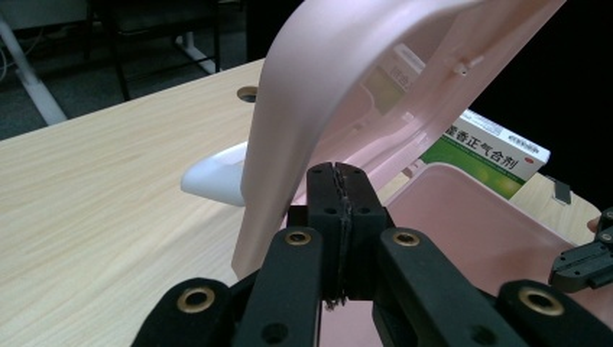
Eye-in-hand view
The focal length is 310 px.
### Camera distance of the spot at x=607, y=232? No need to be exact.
9 inches

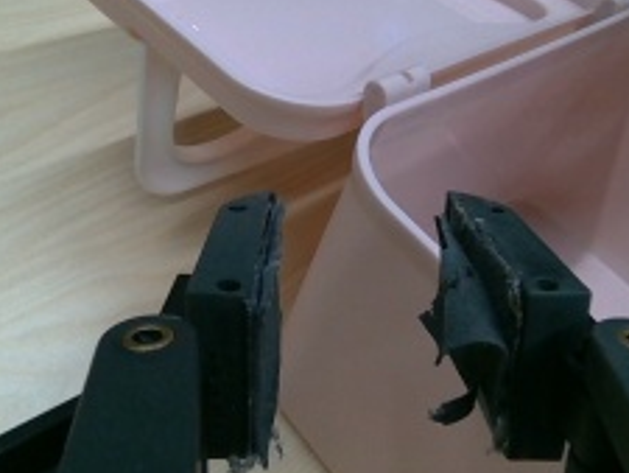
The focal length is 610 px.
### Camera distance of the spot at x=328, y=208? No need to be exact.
12 inches

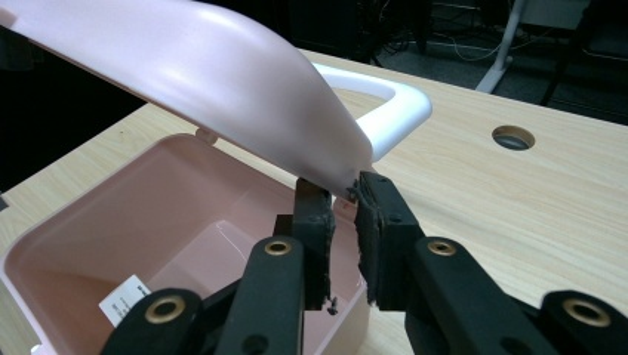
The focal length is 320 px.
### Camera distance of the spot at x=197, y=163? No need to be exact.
12 inches

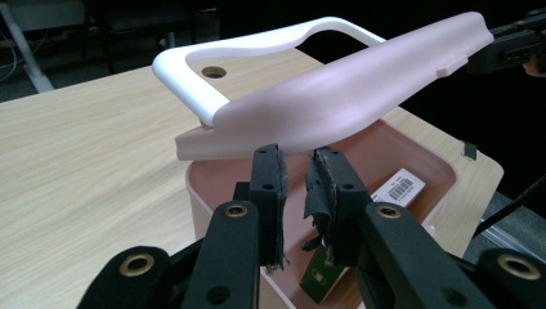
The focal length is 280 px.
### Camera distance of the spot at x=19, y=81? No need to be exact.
56 inches

